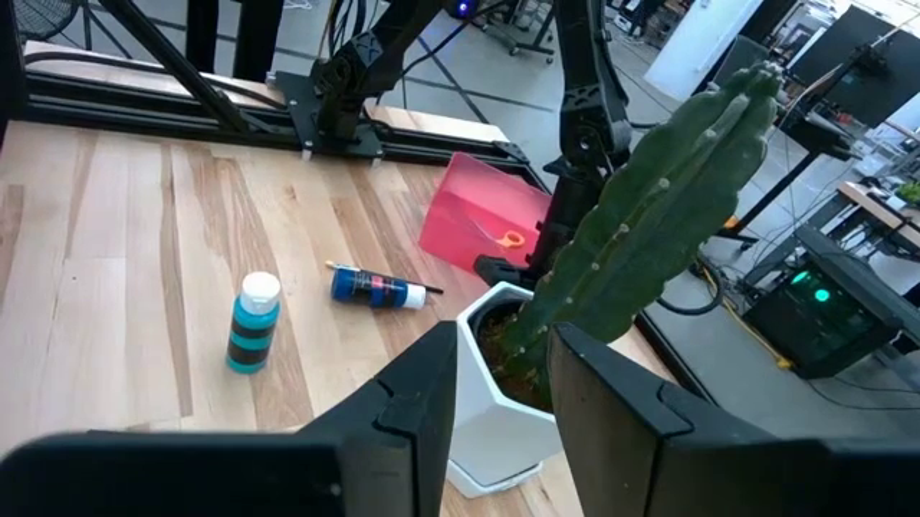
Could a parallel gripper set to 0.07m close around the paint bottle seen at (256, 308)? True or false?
True
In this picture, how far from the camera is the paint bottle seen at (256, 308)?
It's 35.8cm away.
